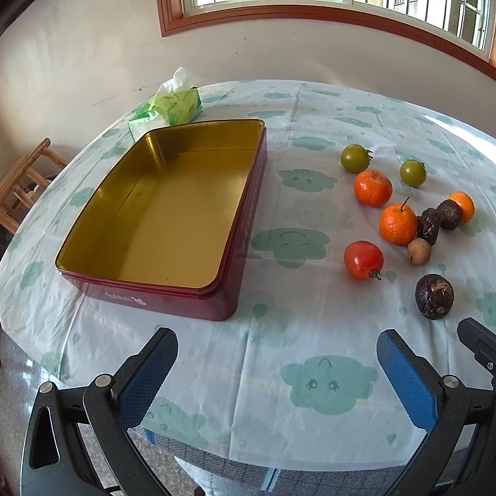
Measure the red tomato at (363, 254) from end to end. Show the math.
Physical span ≈ 3.1 cm
Edges: (363, 240), (363, 279)
Apparent span = 279 − 240 = 39 px
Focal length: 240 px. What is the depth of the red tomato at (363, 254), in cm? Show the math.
Depth = focal length × physical span / apparent span = 240 × 3.1 / 39 = 19.1 cm
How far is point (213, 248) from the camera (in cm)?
21.2
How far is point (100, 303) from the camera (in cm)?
18.0
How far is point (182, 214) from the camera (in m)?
0.237
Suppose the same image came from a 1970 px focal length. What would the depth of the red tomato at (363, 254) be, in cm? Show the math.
Depth = focal length × physical span / apparent span = 1970 × 3.1 / 39 = 156.6 cm
